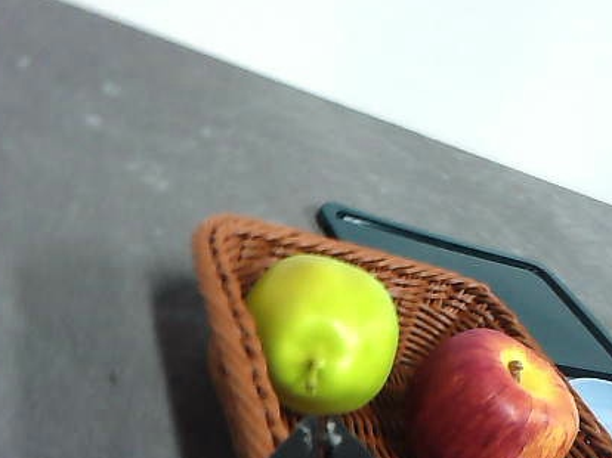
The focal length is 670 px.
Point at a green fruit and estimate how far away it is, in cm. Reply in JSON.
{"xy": [325, 313], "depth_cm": 26.5}
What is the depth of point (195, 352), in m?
0.33
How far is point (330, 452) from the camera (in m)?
0.11
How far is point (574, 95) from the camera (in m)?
0.92
